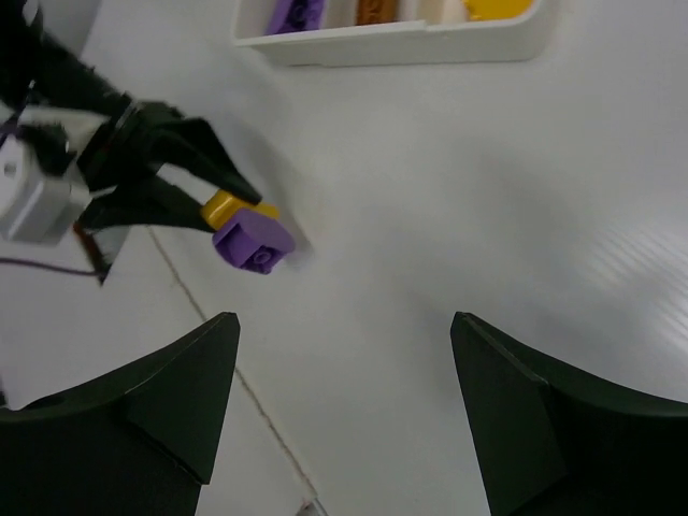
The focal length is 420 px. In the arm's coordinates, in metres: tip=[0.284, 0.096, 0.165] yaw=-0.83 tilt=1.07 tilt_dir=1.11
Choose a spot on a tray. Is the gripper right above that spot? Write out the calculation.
Tray: at (407, 45)
Spot straight below the gripper: (484, 315)
Error right in the image ~ -0.036 m
Error up in the image ~ 0.196 m
Image right, in the arm's axes = (cos(yaw), sin(yaw)) = (cos(-0.83), sin(-0.83)) = (0.675, -0.738)
Image up, in the arm's axes = (-sin(yaw), cos(yaw)) = (0.738, 0.675)
Move = error right * image right + error up * image up = -0.036 * (0.675, -0.738) + 0.196 * (0.738, 0.675) = (0.120, 0.159) m
Goal = tip + move = (0.284, 0.096) + (0.120, 0.159) = (0.404, 0.255) m
Length of the move = sqrt(0.120**2 + 0.159**2) = 0.199 m
Lined up (within 0.02 m)? 0.199 >= 0.02, so no
